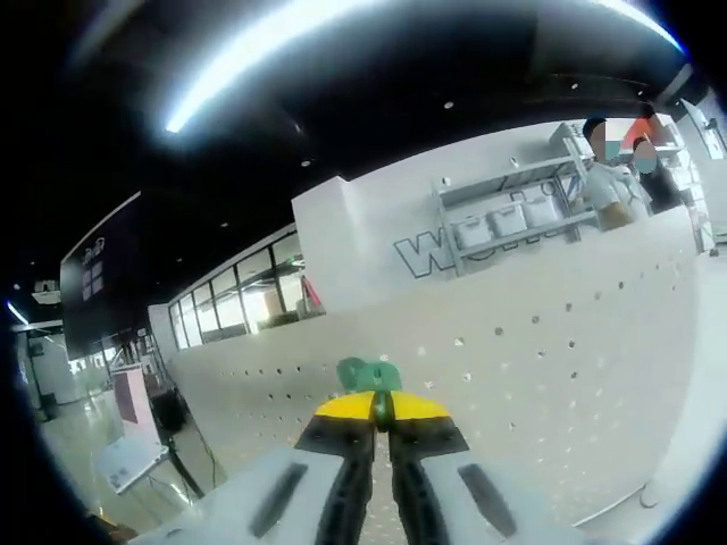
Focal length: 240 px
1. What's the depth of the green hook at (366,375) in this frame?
Estimated at 12.3 cm.
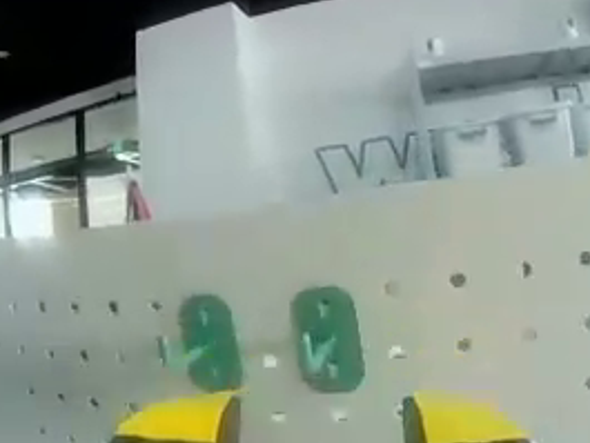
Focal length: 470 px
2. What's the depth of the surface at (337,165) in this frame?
Estimated at 270.8 cm.
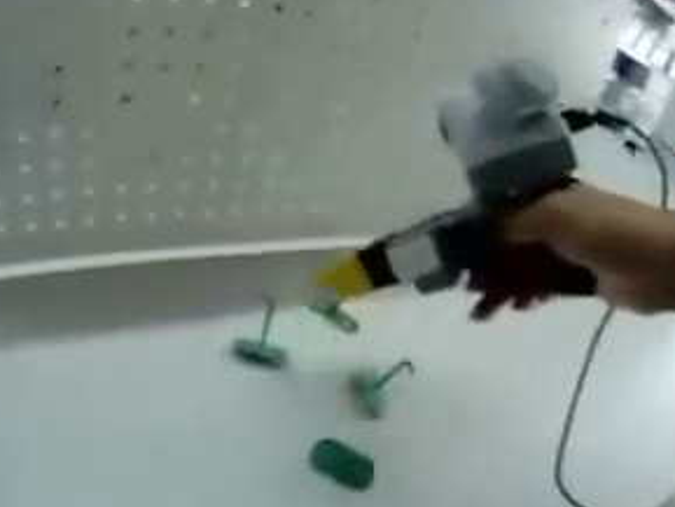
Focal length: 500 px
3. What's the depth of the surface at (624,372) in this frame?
Estimated at 48.3 cm.
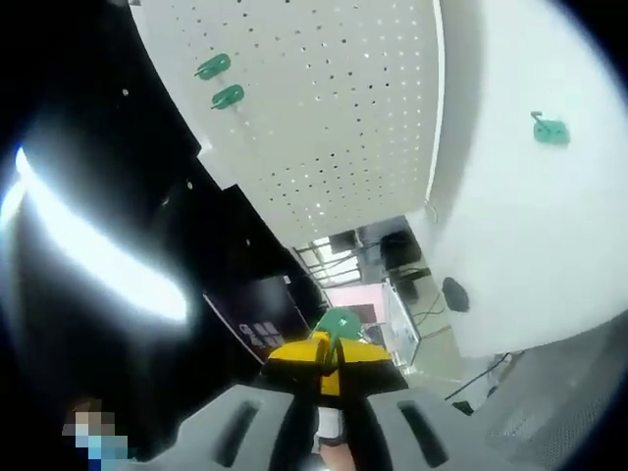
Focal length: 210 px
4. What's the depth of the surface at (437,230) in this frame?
Estimated at 45.9 cm.
